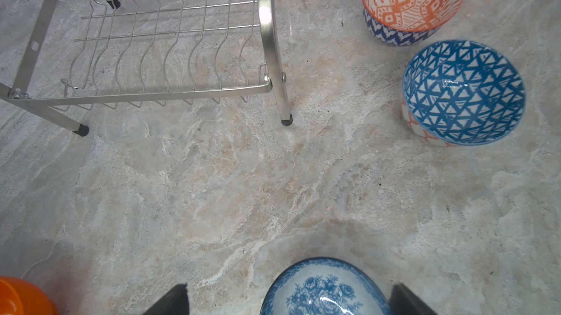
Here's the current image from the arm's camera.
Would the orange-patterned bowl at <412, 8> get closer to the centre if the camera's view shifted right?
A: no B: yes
B
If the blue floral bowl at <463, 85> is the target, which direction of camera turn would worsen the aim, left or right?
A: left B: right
A
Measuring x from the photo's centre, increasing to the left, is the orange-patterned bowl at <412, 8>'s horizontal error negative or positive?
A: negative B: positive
A
